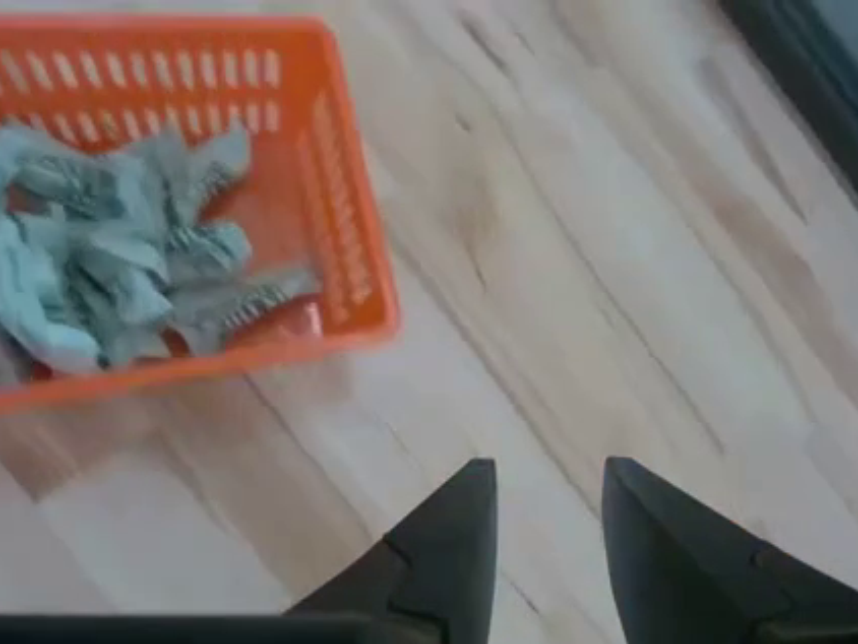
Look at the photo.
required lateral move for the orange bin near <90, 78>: left
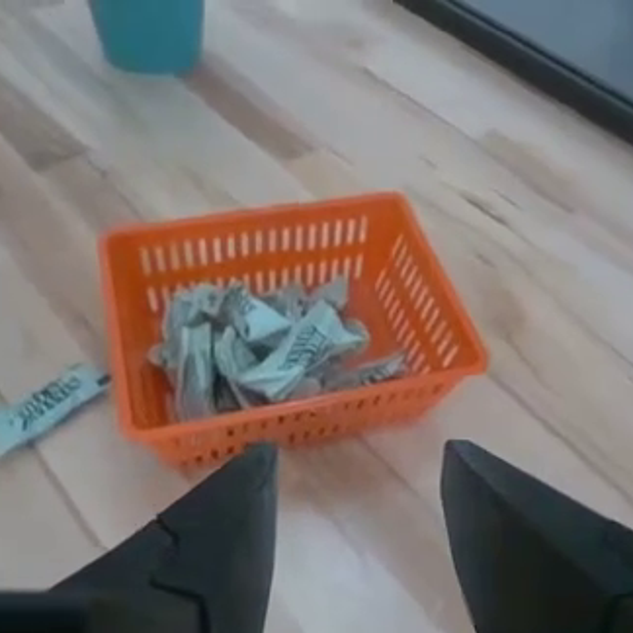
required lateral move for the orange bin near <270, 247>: left
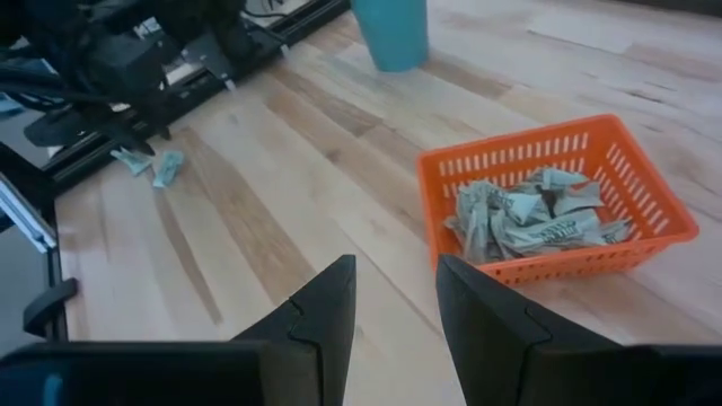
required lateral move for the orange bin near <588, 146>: right
